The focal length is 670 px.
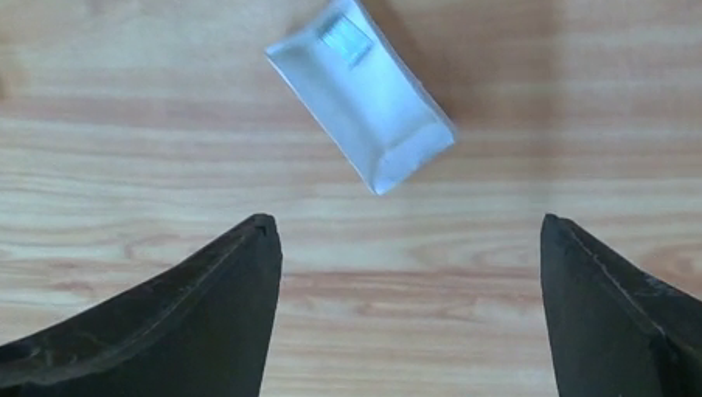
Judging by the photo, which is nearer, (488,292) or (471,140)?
(471,140)

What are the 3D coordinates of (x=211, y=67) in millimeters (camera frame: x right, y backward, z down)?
(-42, -208, -41)

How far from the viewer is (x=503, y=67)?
19.3 cm

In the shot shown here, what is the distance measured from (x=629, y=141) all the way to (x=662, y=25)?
0.04 metres

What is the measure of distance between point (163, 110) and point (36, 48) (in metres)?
0.04

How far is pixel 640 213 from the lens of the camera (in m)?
0.20

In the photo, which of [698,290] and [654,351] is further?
[698,290]

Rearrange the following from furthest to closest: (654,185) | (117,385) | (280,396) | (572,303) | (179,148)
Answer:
1. (280,396)
2. (179,148)
3. (654,185)
4. (572,303)
5. (117,385)

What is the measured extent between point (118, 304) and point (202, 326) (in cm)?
1.2

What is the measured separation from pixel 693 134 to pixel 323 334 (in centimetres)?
14.1

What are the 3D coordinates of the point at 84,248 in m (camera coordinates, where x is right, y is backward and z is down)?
(-0.092, -0.244, 0.017)

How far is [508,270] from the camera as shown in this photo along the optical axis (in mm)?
221

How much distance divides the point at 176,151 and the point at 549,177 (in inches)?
4.73

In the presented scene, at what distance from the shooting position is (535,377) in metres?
0.24

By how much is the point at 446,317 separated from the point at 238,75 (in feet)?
0.35

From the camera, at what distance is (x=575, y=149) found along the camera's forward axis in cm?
20.0

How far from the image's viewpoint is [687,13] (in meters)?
0.18

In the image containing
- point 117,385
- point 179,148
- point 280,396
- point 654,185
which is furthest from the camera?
point 280,396

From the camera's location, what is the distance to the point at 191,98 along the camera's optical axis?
0.700 ft

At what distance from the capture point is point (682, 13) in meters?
0.18

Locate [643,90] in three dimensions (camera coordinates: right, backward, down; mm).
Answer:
(87, -189, -32)

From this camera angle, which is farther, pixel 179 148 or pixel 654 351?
pixel 179 148

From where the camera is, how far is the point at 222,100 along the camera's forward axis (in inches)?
8.35
